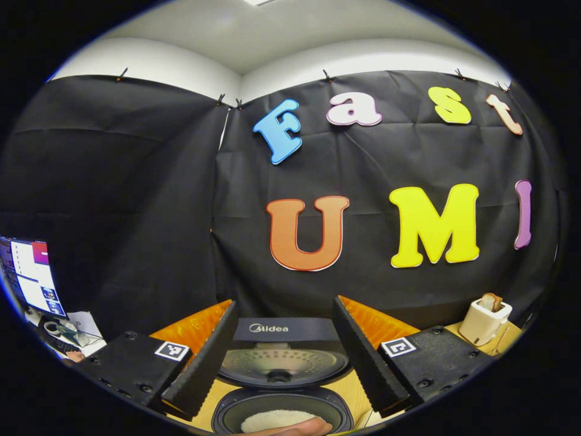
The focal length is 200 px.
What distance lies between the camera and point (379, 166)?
1.843 feet

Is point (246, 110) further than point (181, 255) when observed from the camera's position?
Yes

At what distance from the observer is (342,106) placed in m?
0.628

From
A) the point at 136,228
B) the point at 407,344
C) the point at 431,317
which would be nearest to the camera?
the point at 407,344

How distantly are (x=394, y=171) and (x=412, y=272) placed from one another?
36.7cm

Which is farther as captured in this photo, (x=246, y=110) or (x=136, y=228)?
(x=246, y=110)

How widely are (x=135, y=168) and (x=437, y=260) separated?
1.135m

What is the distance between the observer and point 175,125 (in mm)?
664

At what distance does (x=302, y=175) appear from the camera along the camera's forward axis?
70.3 cm

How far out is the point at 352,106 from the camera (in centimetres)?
60.9

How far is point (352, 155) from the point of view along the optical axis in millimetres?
617

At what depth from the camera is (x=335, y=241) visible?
1.999 ft

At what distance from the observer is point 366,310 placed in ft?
0.362

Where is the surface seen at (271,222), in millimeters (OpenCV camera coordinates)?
(-71, 19, 714)

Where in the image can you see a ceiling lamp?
(258, 2)

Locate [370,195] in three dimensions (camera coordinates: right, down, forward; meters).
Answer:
(0.255, -0.080, 0.577)

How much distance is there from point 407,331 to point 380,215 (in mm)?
533

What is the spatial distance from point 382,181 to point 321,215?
0.244 meters
